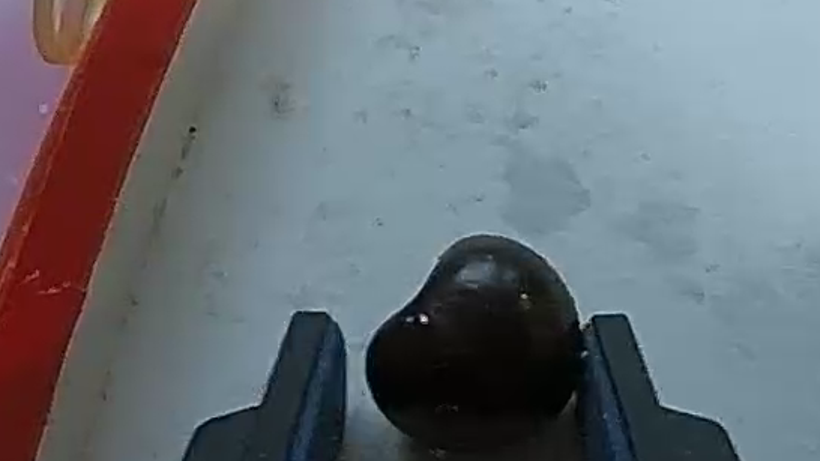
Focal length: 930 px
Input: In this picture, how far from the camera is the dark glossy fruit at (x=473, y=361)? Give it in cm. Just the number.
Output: 11.0
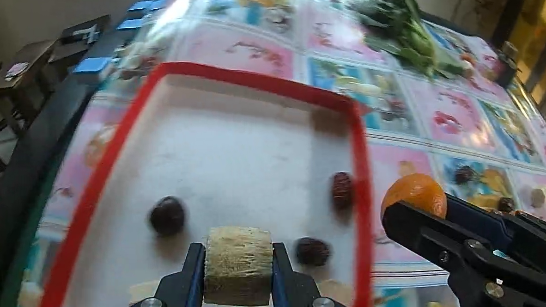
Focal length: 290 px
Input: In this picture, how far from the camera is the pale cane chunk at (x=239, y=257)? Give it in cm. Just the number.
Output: 10.5
